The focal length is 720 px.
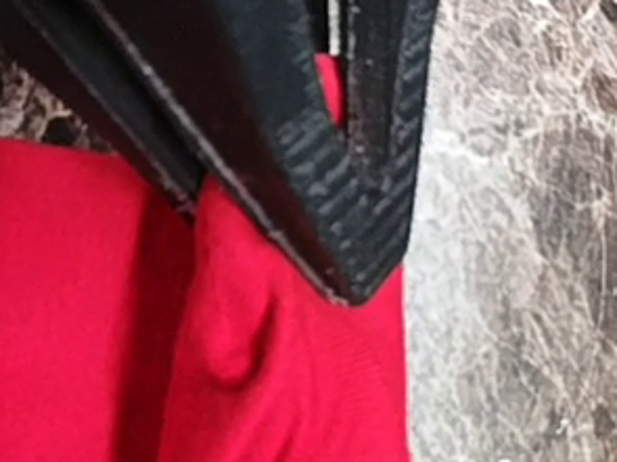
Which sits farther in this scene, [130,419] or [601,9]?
[601,9]

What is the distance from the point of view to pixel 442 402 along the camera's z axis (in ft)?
0.38

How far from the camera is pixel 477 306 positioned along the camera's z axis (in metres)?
0.12

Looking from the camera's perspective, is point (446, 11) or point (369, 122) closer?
point (369, 122)

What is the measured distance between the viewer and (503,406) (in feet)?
0.39

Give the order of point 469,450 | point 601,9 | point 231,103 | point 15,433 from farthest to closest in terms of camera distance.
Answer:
point 601,9
point 469,450
point 15,433
point 231,103

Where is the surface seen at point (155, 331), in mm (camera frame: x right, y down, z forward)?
(-21, 14, 97)

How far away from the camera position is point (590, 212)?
13.2cm

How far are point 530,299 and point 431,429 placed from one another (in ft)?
0.10

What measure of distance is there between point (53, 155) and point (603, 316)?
0.10m

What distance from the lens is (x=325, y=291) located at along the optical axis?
0.296 feet

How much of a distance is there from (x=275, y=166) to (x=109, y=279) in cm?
3.8

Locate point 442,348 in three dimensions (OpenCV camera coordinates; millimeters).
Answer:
(23, 20, 119)

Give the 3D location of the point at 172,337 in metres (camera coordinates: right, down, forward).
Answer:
(-0.019, 0.015, 0.097)

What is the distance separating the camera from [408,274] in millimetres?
120

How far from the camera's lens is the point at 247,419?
0.259 feet

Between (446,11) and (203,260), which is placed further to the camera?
(446,11)

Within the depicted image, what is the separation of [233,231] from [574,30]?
9.5 cm

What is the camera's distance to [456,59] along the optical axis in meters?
0.13

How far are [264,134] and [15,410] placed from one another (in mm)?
52

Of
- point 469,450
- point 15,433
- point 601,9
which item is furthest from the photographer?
point 601,9

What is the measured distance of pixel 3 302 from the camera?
0.297ft

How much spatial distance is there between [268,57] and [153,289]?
0.05 metres
